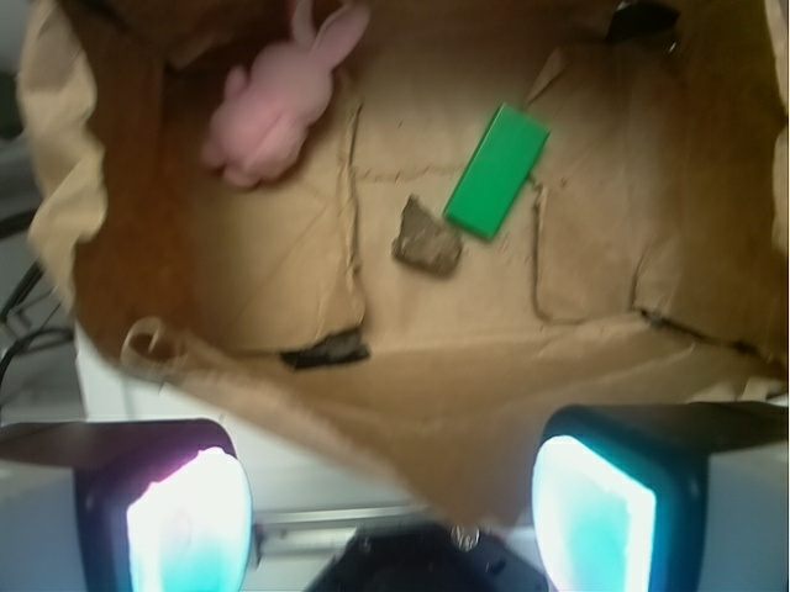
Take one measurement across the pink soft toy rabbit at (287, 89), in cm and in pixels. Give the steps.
Physical size: about 4.3 cm
Edges: (243, 66), (325, 109)
Apparent size = sqrt((325 - 243)^2 + (109 - 66)^2) = 93 px
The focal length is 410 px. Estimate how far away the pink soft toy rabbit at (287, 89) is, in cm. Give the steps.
Depth = focal length * physical size / apparent size = 410 * 4.3 / 93 = 19.0 cm
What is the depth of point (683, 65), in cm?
18.1
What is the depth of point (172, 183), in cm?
21.8
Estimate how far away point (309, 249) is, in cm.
22.4
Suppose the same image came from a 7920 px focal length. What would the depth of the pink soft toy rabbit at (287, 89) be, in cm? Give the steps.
Depth = focal length * physical size / apparent size = 7920 * 4.3 / 93 = 366.2 cm
